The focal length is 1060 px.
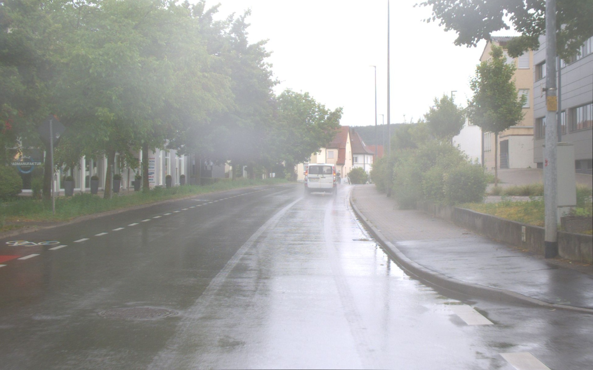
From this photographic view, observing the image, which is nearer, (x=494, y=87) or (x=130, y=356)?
(x=130, y=356)

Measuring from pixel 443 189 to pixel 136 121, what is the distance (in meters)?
10.3

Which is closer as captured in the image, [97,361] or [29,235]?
[97,361]

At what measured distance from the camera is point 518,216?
20108 mm

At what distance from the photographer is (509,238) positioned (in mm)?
18934

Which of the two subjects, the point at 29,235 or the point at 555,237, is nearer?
the point at 555,237

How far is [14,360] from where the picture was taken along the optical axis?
27.1 ft

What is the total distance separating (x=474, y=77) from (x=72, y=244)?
22019 mm

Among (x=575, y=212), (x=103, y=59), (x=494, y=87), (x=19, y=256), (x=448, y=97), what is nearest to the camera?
(x=575, y=212)

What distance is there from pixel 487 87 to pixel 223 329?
2928cm

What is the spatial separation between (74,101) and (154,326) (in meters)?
20.6

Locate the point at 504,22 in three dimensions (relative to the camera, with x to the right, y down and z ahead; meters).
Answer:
(3.66, -2.76, 18.41)

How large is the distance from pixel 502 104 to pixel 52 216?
17.2 m

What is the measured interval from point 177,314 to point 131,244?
106ft

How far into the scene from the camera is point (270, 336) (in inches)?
380

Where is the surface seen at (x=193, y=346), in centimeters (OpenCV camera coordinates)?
(-88, 143, 923)

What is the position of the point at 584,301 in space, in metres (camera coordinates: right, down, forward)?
(3.12, 1.29, 11.38)

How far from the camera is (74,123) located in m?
33.4

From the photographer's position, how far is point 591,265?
46.4 feet

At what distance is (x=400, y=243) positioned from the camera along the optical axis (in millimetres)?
20149

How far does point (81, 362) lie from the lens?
8.35 metres

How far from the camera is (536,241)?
16818mm

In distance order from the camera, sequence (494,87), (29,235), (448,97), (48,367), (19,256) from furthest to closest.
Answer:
(448,97) → (494,87) → (29,235) → (19,256) → (48,367)
